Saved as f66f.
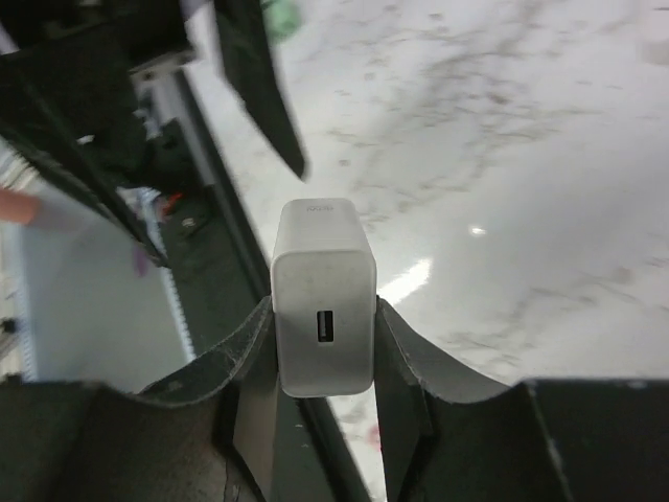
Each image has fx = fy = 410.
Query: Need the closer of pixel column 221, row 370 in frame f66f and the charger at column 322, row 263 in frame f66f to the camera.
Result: pixel column 221, row 370 in frame f66f
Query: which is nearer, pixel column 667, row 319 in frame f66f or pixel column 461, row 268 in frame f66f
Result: pixel column 667, row 319 in frame f66f
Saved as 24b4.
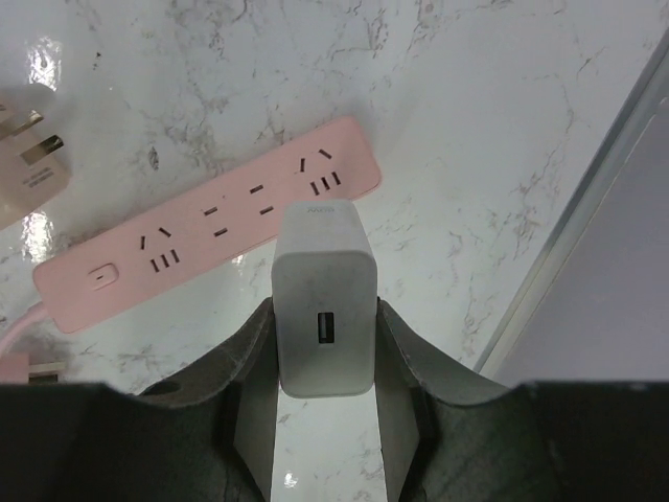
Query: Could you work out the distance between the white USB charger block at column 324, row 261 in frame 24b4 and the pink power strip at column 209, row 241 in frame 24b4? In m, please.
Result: 0.131 m
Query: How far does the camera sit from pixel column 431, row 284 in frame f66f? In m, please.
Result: 0.384 m
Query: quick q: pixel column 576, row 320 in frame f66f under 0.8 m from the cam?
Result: yes
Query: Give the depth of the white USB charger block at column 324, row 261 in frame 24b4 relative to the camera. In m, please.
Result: 0.121 m
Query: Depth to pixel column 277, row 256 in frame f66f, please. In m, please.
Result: 0.122 m
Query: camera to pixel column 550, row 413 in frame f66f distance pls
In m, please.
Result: 0.034 m
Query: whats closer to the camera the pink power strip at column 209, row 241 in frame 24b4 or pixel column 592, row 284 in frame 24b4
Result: the pink power strip at column 209, row 241 in frame 24b4
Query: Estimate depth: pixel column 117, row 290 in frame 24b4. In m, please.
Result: 0.235 m
